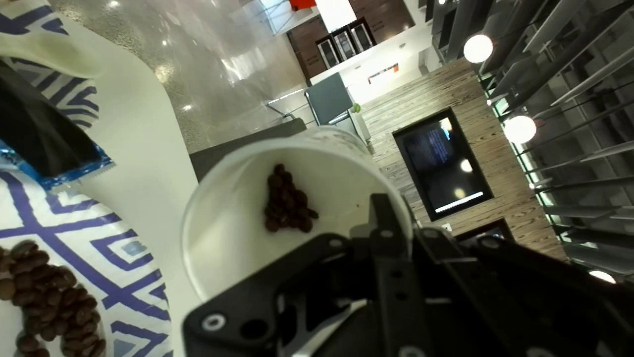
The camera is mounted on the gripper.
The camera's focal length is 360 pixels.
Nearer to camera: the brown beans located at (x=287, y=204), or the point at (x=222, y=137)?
brown beans located at (x=287, y=204)

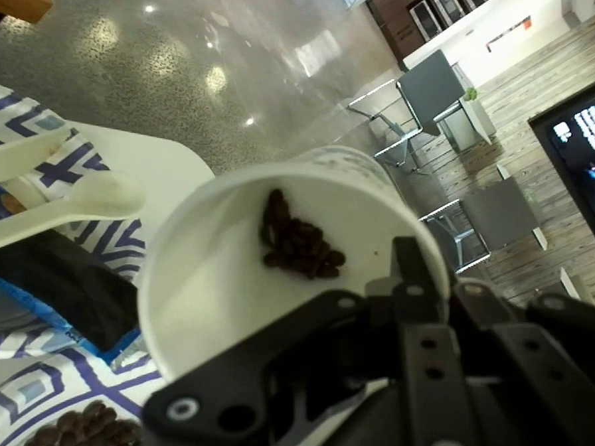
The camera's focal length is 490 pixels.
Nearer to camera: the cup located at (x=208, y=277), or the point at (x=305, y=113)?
cup located at (x=208, y=277)

